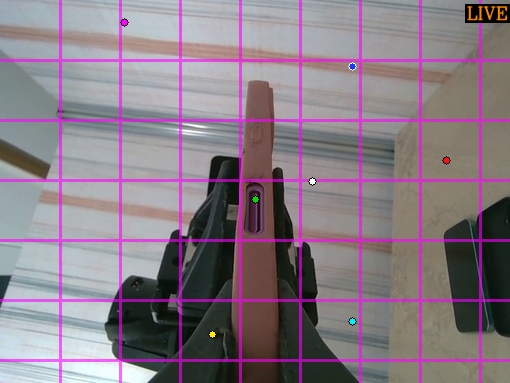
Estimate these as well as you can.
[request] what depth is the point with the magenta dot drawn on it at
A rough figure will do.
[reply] 56 cm.
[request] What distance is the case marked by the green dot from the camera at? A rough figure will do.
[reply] 10 cm.
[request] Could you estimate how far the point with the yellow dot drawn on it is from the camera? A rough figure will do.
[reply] 7 cm.
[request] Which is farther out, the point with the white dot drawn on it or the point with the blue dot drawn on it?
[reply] The point with the white dot drawn on it.
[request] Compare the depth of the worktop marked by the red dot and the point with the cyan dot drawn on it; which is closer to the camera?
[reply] The worktop marked by the red dot.
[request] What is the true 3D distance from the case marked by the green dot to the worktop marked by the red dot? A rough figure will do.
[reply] 55 cm.
